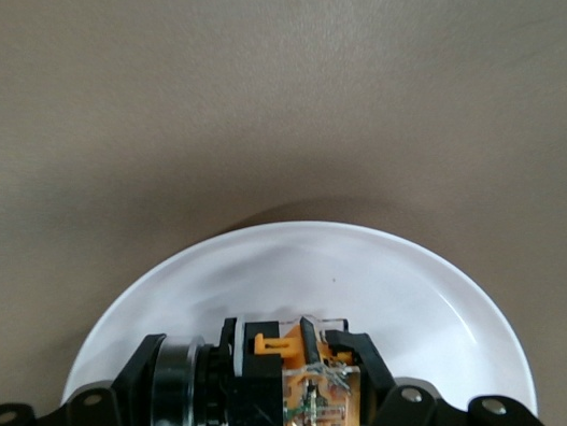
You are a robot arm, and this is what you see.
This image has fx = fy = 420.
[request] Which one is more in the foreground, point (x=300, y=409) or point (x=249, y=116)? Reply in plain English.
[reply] Point (x=300, y=409), it seems.
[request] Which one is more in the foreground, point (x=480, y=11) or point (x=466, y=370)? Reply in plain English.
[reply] Point (x=480, y=11), it seems.
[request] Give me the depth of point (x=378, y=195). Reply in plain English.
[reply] Close to 16.2 centimetres.
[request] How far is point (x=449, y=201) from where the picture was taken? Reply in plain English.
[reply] I'd estimate 16.4 centimetres.
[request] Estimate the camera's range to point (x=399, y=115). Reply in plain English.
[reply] Maybe 15.6 centimetres.
